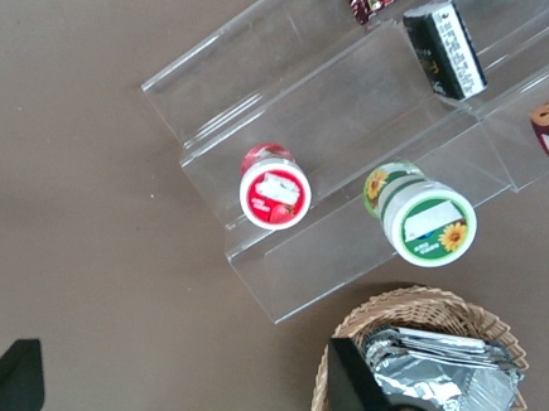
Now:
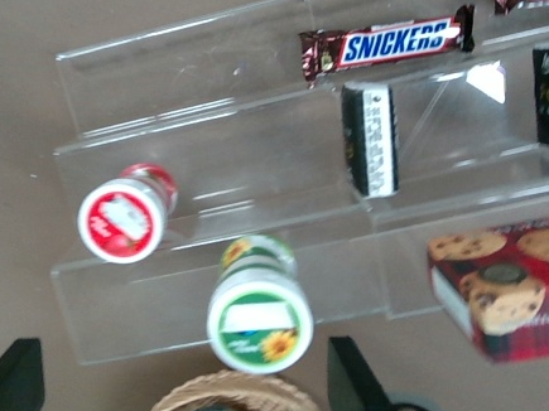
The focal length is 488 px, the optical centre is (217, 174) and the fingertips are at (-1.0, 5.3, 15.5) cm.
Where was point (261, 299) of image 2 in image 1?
[429, 205]
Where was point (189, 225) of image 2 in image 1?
[314, 181]
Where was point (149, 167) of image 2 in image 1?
[265, 146]
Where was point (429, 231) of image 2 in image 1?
[523, 108]
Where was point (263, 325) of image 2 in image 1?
[437, 225]
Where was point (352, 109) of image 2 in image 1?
[425, 31]
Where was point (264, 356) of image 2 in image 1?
[445, 248]
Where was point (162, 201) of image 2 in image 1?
[298, 166]
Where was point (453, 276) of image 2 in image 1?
out of view
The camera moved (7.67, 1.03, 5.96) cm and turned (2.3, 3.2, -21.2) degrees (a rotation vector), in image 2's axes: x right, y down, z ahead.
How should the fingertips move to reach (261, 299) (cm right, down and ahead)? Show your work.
In image 1: (429, 205)
Lens distortion: small
With the camera's turn undone = (429, 205) rotated by (-2.3, -3.2, 21.2) degrees = (371, 292)
Parallax in x = 371 - 261 = 110 px
Pixels from centre = 371 - 217 = 154 px
Depth = (focal length * move right - pixels from centre * move ahead) / parallax = (488 * 7.67 - 154 * 5.96) / 110 = (3742.96 - 917.84) / 110 = 2825.12 / 110 = 25.7 cm
Right of the camera = (x - centre x) * depth / focal length = (261 - 217) * 25.7 / 488 = 2.3 cm
Down from the camera = (y - centre y) * depth / focal length = (299 - 174) * 25.7 / 488 = 6.6 cm
Offset = (right, down, depth) - fingertips = (2.3, 6.6, 25.7) - (-1.0, 5.3, 15.5) = (3.3, 1.3, 10.2) cm
Would closing now pinch that exact spot? no
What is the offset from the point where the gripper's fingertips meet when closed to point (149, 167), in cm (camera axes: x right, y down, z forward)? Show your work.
In image 1: (265, 146)
Lens distortion: small
With the camera's turn undone = (265, 146) rotated by (-2.3, -3.2, 21.2) degrees = (241, 179)
Parallax in x = 241 - 149 = 92 px
Pixels from centre = 241 - 217 = 24 px
Depth = (focal length * move right - pixels from centre * move ahead) / parallax = (488 * 7.67 - 24 * 5.96) / 92 = (3742.96 - 143.04) / 92 = 3599.92 / 92 = 39.1 cm
Right of the camera = (x - centre x) * depth / focal length = (149 - 217) * 39.1 / 488 = -5.4 cm
Down from the camera = (y - centre y) * depth / focal length = (167 - 174) * 39.1 / 488 = -0.6 cm
Offset = (right, down, depth) - fingertips = (-5.4, -0.6, 39.1) - (-1.0, 5.3, 15.5) = (-4.4, -5.9, 23.6) cm
Would closing now pinch that exact spot? no
